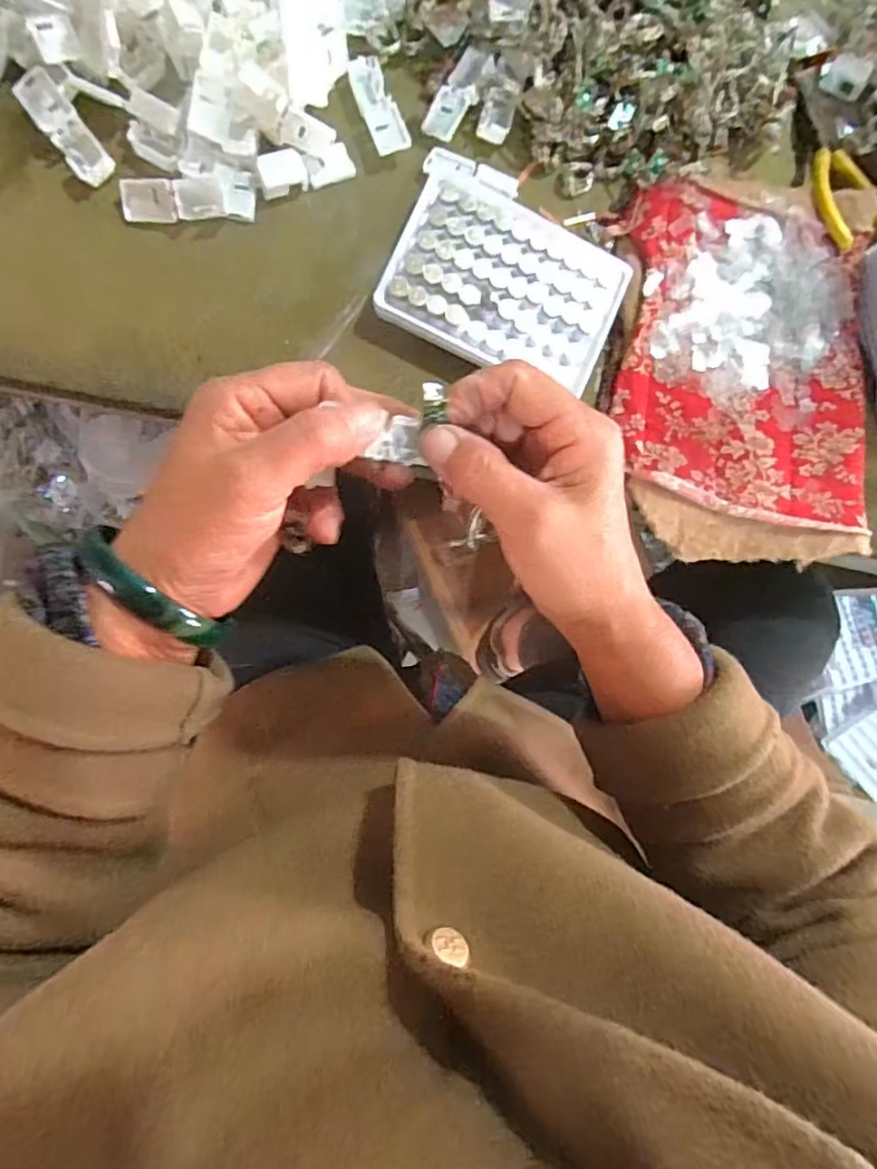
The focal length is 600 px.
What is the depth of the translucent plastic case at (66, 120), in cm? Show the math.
Edges: (25, 72), (103, 184)
Actual size ≈ 7.1 cm
Size in pixels = √((103 - 25)² + (184 - 72)²) = 136 px
Depth = focal length · actual size / size in pixels = 600 · 7.1 / 136 = 31.3 cm
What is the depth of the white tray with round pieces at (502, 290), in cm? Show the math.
Edges: (401, 233), (612, 326)
Actual size ≈ 13.4 cm
Size in pixels = √((612 - 401)² + (326 - 233)²) = 231 px
Depth = focal length · actual size / size in pixels = 600 · 13.4 / 231 = 34.8 cm
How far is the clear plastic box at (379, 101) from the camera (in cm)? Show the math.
Edges: (356, 57), (397, 153)
Actual size ≈ 6.0 cm
Size in pixels = √((397 - 356)² + (153 - 57)²) = 104 px
Depth = focal length · actual size / size in pixels = 600 · 6.0 / 104 = 34.6 cm
